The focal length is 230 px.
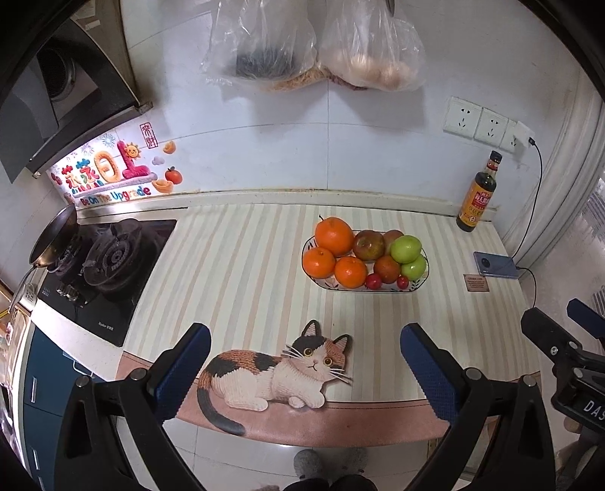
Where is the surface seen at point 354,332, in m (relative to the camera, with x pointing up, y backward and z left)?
(-0.141, -0.412, -0.093)

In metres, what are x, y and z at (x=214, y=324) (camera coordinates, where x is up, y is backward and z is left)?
(-0.137, -0.430, 0.182)

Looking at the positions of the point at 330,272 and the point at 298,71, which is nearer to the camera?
the point at 298,71

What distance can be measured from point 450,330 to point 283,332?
340 mm

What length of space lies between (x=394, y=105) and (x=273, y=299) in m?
0.483

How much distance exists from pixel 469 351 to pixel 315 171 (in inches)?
21.64

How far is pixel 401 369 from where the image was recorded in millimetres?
359

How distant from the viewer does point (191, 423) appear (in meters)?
0.306

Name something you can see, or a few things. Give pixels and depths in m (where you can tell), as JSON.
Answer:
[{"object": "gas hob", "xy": [108, 261], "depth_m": 0.514}, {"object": "oval patterned plate", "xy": [422, 280], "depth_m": 0.439}, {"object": "pan", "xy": [53, 236]}]

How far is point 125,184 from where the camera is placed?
1.966 feet

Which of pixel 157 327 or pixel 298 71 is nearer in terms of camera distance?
pixel 298 71

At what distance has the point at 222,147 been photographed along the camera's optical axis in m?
0.510

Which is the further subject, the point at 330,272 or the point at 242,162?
the point at 242,162

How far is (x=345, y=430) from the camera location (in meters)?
0.301

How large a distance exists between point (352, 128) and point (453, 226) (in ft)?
1.299

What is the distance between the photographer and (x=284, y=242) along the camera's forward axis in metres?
0.553

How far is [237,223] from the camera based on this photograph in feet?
1.975

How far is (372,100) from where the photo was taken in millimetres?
387
